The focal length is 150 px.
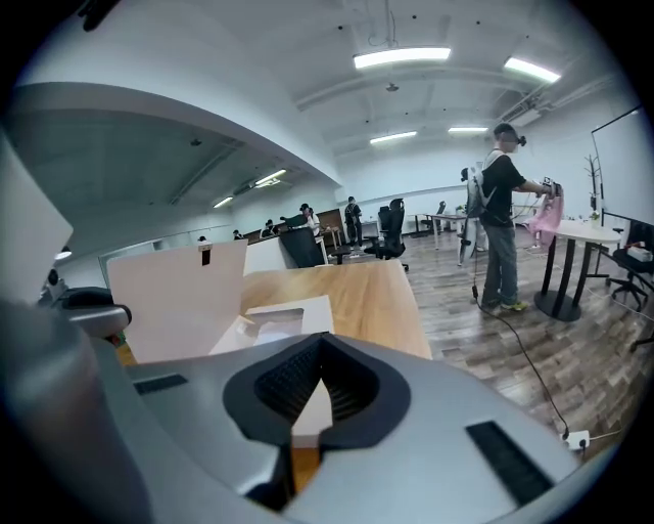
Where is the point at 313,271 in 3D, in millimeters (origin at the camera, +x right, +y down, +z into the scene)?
(-67, 71, 823)

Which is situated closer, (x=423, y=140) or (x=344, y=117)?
(x=344, y=117)

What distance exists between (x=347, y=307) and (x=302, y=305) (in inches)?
5.95

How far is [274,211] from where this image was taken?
554.1cm

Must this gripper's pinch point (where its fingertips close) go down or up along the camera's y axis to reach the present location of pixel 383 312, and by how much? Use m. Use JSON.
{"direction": "down", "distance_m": 0.086}

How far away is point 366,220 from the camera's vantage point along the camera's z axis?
5.005m

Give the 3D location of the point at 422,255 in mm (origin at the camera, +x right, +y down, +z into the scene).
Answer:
(1943, -64, 2793)

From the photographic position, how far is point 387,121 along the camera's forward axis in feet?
9.933

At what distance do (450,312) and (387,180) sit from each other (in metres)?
4.422

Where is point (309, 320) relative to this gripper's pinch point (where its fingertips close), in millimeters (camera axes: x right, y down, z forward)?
(-24, 64, 171)

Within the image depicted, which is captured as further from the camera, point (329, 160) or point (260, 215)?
point (260, 215)

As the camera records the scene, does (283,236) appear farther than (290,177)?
No

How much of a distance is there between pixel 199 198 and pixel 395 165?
7331 mm

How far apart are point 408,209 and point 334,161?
281.1 cm

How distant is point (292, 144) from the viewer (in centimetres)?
202.3

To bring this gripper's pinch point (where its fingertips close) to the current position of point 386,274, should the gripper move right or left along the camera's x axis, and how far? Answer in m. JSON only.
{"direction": "right", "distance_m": 0.254}

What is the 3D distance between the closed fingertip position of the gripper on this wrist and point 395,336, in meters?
0.258

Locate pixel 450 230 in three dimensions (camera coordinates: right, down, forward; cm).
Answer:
(410.6, -91.6, 423.5)

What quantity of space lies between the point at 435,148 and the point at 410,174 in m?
1.273

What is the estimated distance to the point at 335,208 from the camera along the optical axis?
5.084m

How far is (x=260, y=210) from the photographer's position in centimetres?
561.8

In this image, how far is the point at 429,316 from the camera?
4.030ft

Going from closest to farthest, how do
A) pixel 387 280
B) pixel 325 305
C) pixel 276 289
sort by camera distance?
pixel 325 305
pixel 387 280
pixel 276 289

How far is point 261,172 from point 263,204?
120.1cm

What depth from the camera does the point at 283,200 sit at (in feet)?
17.556

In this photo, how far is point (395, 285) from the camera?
0.498m

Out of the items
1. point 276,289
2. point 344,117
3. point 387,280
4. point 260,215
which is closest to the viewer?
point 387,280
